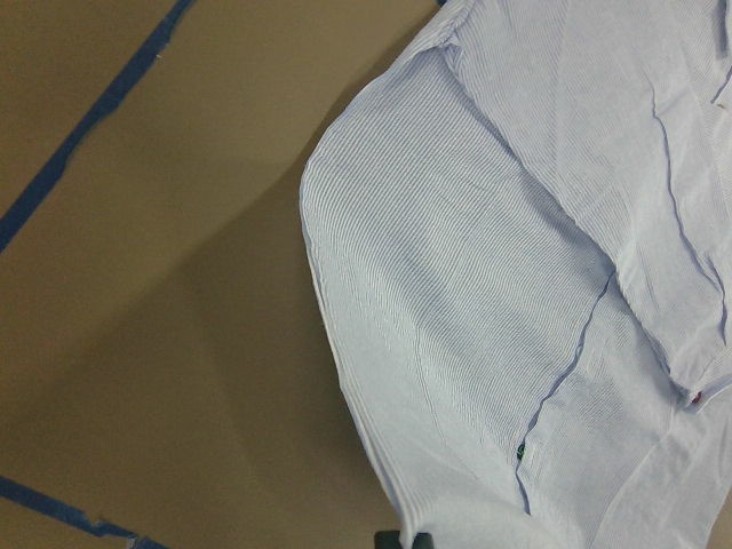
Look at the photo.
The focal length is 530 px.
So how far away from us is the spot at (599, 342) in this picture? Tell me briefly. 44.0 centimeters.
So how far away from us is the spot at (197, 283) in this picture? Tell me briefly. 31.4 centimeters.
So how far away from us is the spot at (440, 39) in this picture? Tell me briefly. 35.5 centimeters.
